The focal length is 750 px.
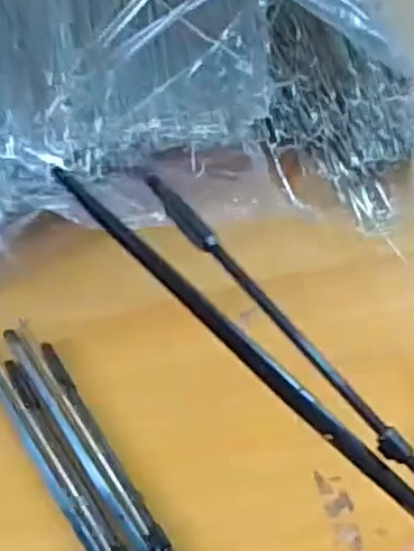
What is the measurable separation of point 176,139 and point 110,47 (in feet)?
0.18

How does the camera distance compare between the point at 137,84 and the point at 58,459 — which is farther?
the point at 137,84

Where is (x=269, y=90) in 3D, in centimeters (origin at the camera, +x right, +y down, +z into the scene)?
(2.6, -7.3, 31.4)

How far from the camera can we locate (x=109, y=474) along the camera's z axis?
27.5 centimetres

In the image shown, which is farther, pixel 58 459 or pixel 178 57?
pixel 178 57

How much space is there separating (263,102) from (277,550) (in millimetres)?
174

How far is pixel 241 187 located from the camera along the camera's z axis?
29.7cm

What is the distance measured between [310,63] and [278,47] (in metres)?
0.01

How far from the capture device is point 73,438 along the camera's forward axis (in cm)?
28.3

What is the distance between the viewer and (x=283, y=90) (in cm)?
31.4

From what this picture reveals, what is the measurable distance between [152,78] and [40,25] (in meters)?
0.06

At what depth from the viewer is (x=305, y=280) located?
0.29 m

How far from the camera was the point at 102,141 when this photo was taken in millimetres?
307

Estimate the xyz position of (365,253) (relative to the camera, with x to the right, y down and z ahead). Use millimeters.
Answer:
(62, -8, 293)

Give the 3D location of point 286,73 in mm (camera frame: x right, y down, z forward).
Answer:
(33, -80, 318)

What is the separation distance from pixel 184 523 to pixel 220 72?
178mm

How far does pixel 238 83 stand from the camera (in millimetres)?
315

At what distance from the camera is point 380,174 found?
11.98 inches

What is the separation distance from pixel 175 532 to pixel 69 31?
21.0cm

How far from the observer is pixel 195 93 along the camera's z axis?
0.32 m
